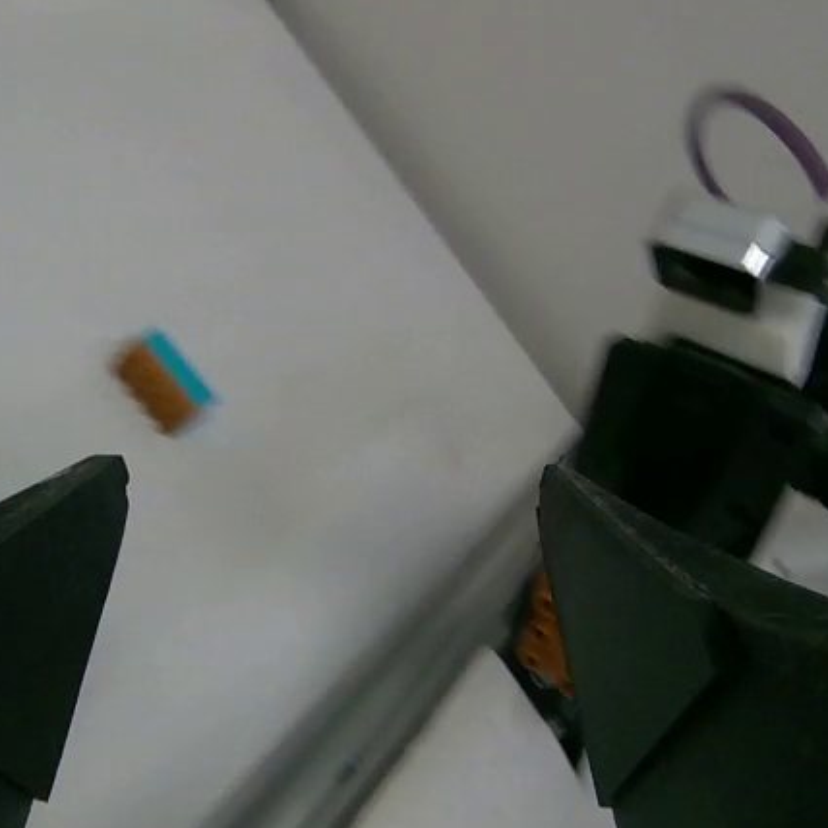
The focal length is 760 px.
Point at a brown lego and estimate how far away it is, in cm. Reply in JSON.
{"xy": [136, 366], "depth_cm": 50.7}
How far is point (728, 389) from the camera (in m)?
0.286
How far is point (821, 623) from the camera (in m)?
0.070
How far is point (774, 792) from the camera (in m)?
0.067
